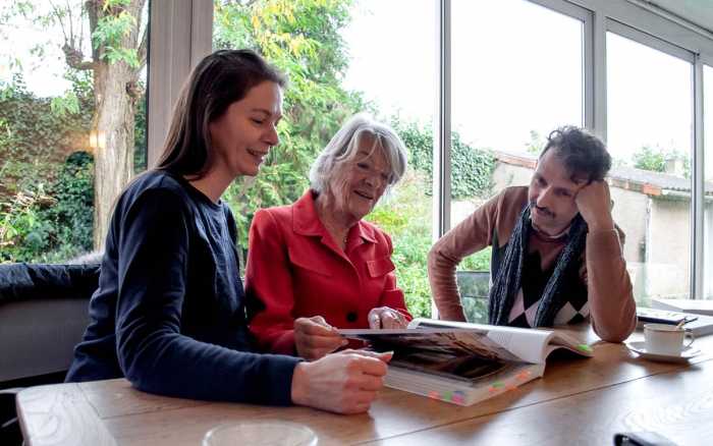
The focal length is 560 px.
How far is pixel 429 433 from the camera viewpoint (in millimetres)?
733

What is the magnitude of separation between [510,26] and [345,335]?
276cm

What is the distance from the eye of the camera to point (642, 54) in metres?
4.12

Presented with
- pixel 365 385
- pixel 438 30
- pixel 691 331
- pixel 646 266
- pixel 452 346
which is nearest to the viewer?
pixel 365 385

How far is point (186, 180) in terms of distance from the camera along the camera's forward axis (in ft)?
4.01

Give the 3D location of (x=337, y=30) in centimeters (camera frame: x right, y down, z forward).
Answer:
(-9, -87, 256)

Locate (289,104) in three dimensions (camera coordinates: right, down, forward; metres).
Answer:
(-0.29, -0.51, 2.42)

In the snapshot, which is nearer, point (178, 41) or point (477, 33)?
point (178, 41)

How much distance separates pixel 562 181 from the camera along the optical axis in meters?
1.74

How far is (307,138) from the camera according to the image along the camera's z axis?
246cm

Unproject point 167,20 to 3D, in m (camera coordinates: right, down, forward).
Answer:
(-0.66, -0.71, 1.97)

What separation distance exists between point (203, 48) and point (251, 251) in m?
0.91

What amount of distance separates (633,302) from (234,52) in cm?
119

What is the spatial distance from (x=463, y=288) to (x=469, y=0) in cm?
153

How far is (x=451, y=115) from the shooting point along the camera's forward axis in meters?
2.91

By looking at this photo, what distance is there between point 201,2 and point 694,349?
1.87 m

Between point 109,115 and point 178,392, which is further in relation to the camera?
point 109,115

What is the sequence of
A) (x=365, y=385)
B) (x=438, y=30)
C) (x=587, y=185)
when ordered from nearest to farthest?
(x=365, y=385) < (x=587, y=185) < (x=438, y=30)

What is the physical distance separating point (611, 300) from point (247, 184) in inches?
56.0

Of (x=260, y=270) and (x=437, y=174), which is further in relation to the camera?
(x=437, y=174)

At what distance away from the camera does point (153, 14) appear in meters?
1.95

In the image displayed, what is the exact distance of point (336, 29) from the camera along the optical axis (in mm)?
2555

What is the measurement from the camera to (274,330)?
135cm
